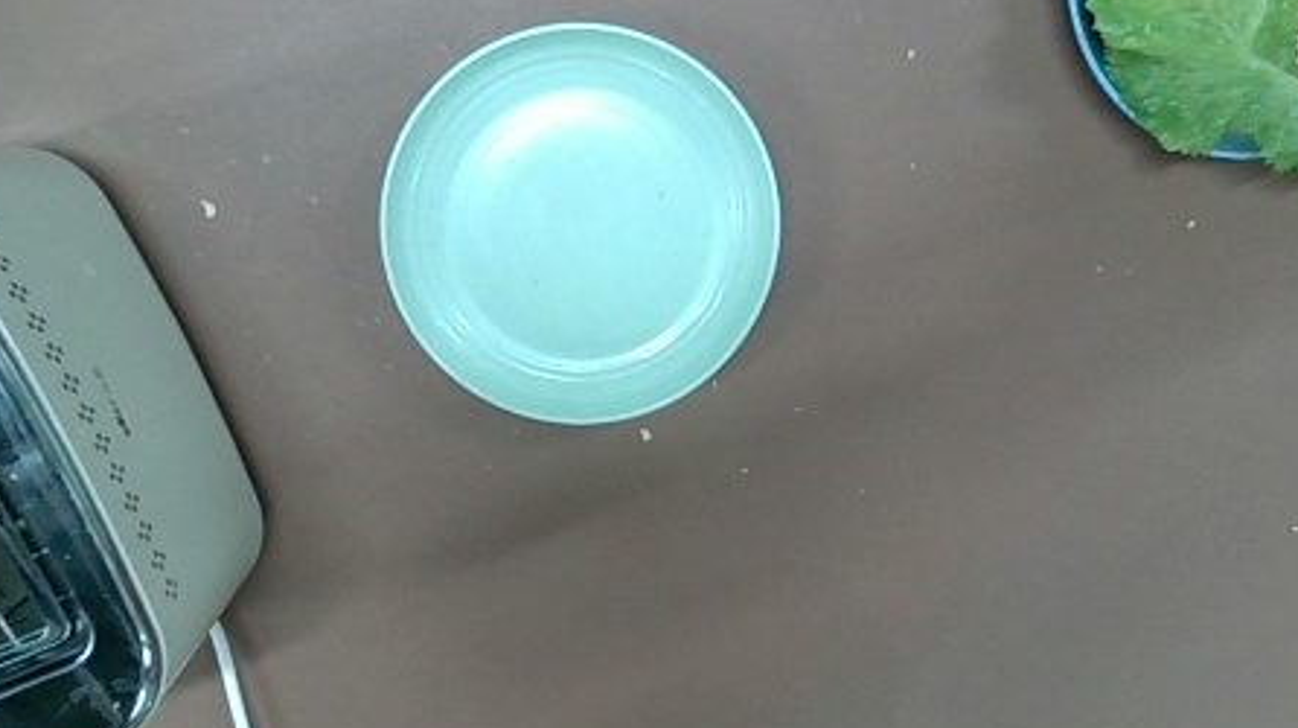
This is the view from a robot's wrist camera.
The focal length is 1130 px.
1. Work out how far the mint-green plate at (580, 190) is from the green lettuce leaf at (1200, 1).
~31.1 cm
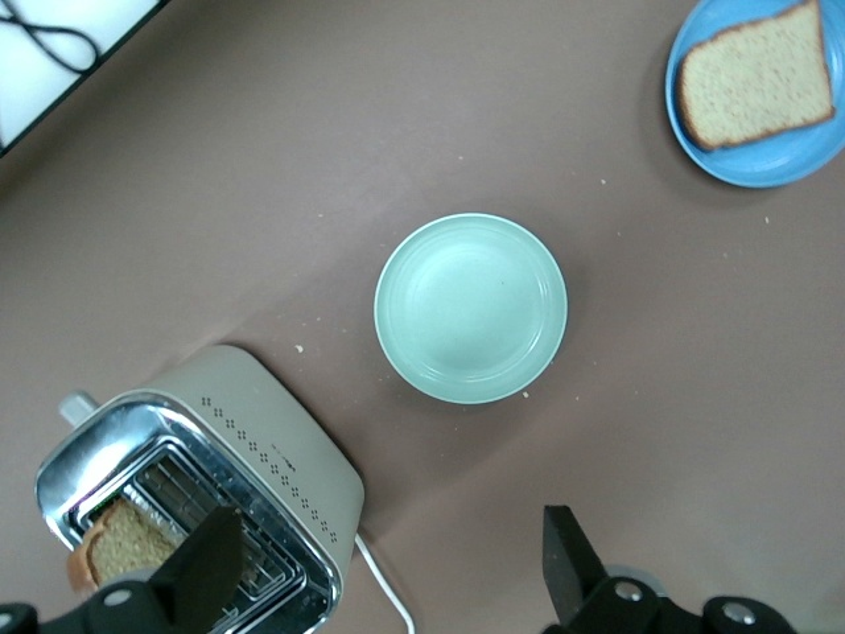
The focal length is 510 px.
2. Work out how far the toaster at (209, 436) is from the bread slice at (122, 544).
~10.5 cm
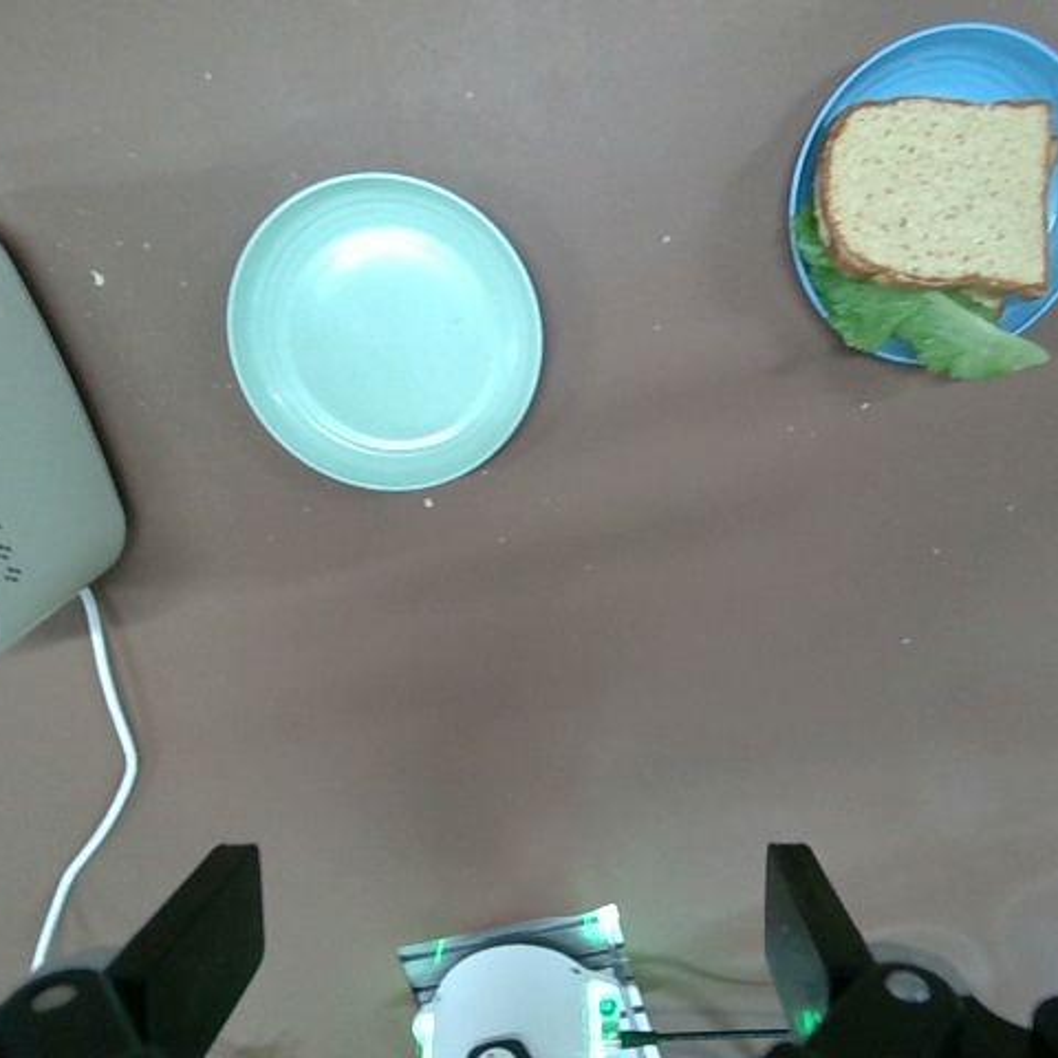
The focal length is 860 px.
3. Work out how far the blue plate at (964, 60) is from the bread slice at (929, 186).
~9.2 cm
